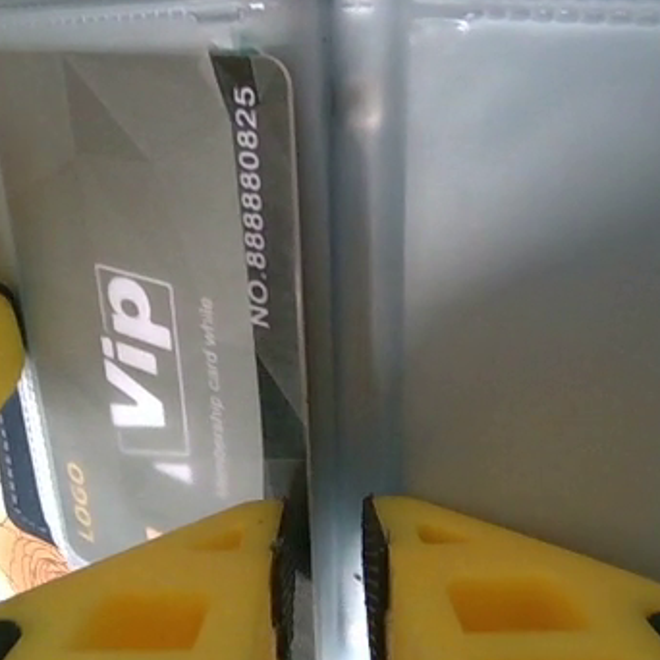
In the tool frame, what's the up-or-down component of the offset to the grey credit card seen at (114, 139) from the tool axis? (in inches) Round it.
Up: 2 inches
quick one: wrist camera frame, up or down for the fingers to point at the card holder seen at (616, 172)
Up
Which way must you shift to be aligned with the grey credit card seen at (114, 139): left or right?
Left
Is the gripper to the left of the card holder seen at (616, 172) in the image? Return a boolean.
True
